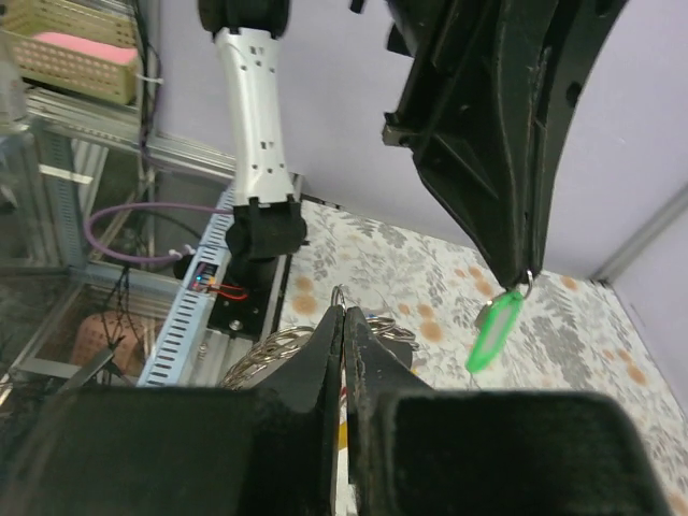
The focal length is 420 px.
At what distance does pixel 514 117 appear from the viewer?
164 millimetres

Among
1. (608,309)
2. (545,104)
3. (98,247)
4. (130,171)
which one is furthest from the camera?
(608,309)

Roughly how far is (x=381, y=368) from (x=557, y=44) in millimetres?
149

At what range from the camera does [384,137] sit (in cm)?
21.4

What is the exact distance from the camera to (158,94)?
2.387ft

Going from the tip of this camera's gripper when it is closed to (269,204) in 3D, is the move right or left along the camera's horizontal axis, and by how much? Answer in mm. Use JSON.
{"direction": "left", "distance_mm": 93}

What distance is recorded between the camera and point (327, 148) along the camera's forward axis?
0.80 metres

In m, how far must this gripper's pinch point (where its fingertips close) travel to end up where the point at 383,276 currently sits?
0.56

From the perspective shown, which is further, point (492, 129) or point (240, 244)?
point (240, 244)

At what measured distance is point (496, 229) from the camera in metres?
0.18

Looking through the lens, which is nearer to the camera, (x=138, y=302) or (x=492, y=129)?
(x=492, y=129)

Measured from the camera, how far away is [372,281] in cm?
69.1

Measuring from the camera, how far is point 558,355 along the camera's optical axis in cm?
70.9

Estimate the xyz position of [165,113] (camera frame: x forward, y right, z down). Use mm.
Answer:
(754, -330, -270)

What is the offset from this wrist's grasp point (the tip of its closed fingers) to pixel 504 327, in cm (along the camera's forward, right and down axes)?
(3.3, 6.9, 0.9)

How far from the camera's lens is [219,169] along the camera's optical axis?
775mm

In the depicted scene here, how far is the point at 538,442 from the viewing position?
32mm

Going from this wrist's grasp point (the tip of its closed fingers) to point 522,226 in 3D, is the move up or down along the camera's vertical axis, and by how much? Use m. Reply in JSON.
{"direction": "up", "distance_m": 0.033}

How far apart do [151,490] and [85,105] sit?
3.071ft

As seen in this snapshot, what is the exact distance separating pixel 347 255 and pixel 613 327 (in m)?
0.55

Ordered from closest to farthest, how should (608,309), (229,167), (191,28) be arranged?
(191,28)
(229,167)
(608,309)

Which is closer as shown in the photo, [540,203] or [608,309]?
[540,203]

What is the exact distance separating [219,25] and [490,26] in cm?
39.1

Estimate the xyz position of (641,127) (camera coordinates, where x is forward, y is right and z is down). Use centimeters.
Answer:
(73.7, 52.0, -24.0)

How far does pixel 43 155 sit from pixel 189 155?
0.23 metres

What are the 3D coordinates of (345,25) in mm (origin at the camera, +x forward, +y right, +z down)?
(650, -3, -370)

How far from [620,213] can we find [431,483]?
1011 millimetres
